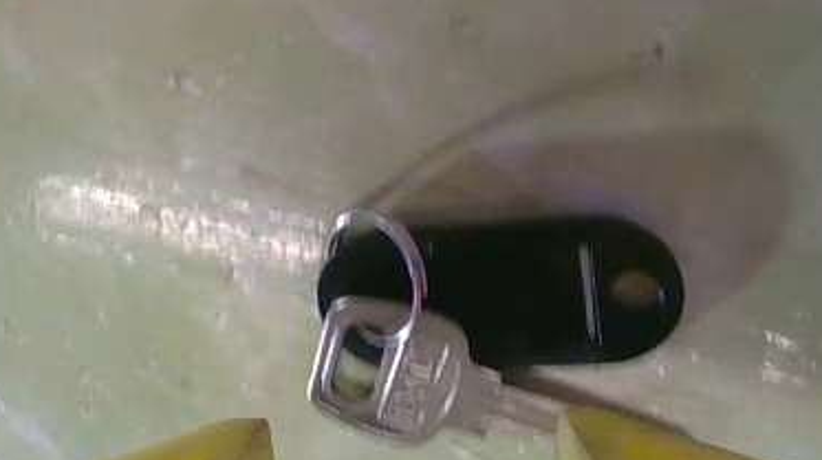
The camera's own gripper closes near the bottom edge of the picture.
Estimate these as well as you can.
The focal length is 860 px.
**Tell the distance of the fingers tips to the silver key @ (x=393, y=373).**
28 millimetres

